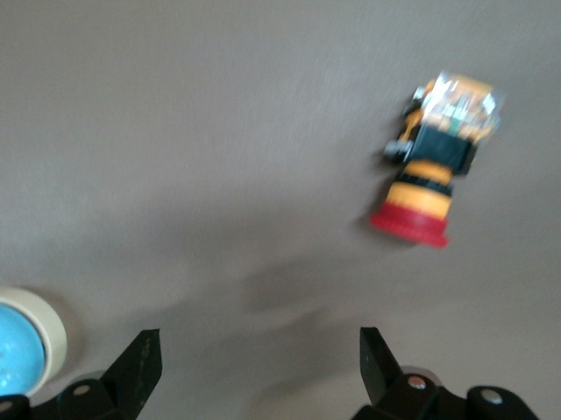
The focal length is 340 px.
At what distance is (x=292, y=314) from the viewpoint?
193 millimetres

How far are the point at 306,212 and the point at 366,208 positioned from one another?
0.03 meters

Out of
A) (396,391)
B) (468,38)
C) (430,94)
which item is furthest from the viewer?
(468,38)

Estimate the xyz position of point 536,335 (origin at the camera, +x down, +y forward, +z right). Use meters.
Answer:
(0.071, 0.192, 0.145)

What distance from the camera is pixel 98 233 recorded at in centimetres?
18.9

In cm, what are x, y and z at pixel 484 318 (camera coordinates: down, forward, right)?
(6.1, 19.1, 11.5)

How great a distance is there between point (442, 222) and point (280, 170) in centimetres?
8.4

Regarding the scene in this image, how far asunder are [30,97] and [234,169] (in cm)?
11.6

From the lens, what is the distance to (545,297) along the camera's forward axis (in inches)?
7.45

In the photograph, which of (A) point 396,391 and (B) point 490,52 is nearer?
(A) point 396,391

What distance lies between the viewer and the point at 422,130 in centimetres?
15.3

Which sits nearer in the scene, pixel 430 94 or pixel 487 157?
pixel 430 94

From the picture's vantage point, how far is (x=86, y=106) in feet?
0.59

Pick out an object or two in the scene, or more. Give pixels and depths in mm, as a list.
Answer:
- red cap [410,225]: 154 mm

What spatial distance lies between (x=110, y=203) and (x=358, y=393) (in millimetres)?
180

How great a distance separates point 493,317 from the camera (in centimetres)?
19.1

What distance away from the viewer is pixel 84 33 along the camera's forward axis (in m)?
0.17

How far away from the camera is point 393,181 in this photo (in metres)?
0.17
